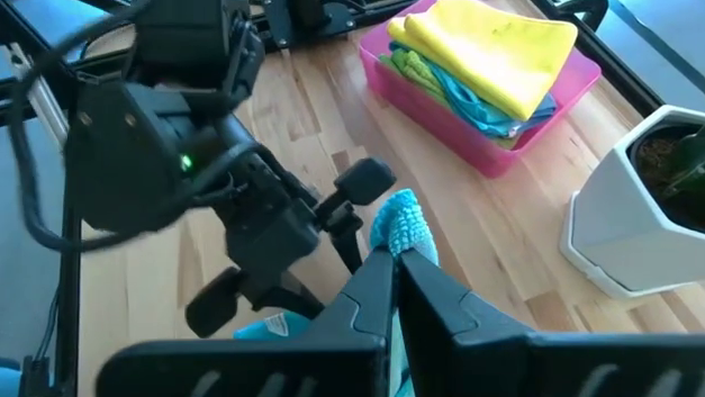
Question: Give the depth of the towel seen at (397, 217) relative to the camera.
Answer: 109 mm

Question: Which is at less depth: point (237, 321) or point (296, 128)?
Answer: point (237, 321)

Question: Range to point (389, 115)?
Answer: 500 mm

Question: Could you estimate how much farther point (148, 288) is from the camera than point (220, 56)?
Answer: 192 mm

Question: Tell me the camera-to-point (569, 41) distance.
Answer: 419 mm

